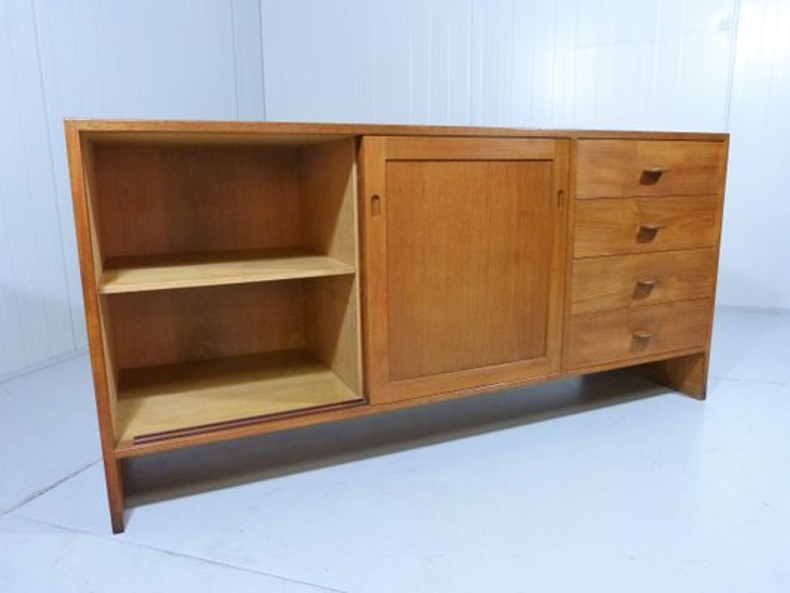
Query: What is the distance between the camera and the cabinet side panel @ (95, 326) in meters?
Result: Around 1.58 m
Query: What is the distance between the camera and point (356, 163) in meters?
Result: Around 1.74 m
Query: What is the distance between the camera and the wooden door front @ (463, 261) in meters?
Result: Around 1.85 m
